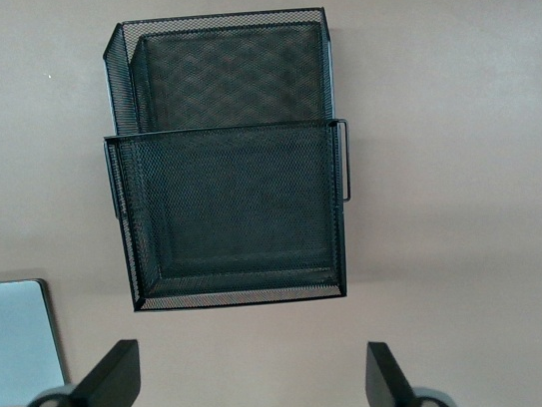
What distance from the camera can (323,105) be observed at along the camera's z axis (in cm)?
53.5

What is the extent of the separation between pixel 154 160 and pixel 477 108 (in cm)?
46.1

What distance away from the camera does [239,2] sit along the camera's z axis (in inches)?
20.56

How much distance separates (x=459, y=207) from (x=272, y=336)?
348 mm

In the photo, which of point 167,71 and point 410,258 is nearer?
point 167,71

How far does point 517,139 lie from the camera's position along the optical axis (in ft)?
1.782

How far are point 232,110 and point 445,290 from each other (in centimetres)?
42.3

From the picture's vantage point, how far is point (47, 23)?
533 millimetres

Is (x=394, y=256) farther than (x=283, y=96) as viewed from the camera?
Yes

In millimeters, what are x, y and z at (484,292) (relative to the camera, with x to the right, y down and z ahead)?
(333, 140, 587)

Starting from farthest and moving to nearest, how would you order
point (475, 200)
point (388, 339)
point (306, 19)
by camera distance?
point (388, 339)
point (475, 200)
point (306, 19)

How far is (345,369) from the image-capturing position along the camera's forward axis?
61.7cm

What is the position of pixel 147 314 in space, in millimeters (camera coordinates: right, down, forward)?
(-194, 175, 608)

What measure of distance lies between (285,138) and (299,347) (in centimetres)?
33.3

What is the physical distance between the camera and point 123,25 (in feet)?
1.514

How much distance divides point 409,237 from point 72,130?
0.517 metres

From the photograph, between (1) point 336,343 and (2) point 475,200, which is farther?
(1) point 336,343

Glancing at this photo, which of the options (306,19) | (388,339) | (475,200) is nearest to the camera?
(306,19)

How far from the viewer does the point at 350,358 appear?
0.613 meters

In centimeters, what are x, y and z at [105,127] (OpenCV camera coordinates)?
(-23.6, -10.9, 55.7)

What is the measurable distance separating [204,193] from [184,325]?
21.8 cm

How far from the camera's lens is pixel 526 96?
53.2cm

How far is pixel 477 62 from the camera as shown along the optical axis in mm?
526
